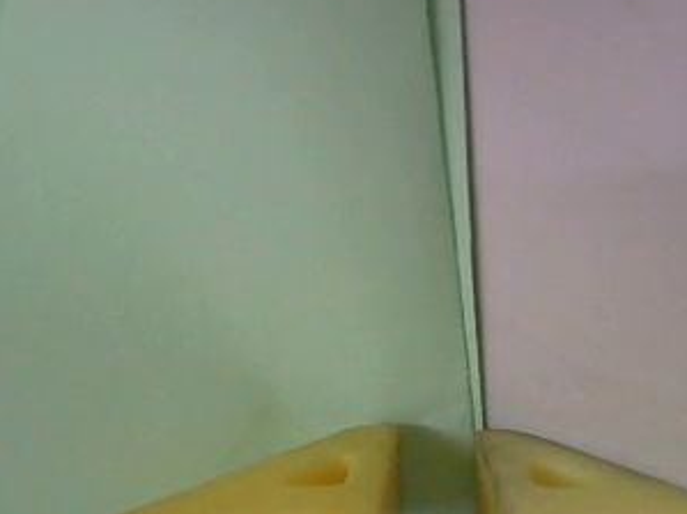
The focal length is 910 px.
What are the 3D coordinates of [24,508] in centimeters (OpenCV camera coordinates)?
(-3.8, 3.0, 11.8)

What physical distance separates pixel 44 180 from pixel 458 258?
4.7cm

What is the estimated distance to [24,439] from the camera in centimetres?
11.5

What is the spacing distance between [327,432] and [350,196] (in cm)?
2.9

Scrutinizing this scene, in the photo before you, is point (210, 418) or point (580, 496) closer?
point (580, 496)

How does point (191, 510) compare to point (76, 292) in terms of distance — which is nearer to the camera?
point (191, 510)

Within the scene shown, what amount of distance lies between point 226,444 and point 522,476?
1.46 inches

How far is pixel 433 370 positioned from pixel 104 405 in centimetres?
4.2

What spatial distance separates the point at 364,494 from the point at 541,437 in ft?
0.061

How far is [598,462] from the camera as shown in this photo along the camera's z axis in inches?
3.20

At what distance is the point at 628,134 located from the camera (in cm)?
6.2

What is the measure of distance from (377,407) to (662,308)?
35 millimetres

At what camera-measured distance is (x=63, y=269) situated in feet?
0.340

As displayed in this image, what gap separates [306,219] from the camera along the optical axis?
0.085 m

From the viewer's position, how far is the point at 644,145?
0.201 feet

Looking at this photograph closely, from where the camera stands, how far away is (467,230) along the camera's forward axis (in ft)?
0.257

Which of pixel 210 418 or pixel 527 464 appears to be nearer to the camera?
pixel 527 464

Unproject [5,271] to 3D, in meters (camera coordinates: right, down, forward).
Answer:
(-0.038, 0.001, 0.107)

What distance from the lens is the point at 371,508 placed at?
76 millimetres

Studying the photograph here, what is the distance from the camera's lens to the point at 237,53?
0.080m

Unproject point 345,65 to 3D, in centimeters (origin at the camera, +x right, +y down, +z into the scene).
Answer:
(0.0, -1.6, 7.5)
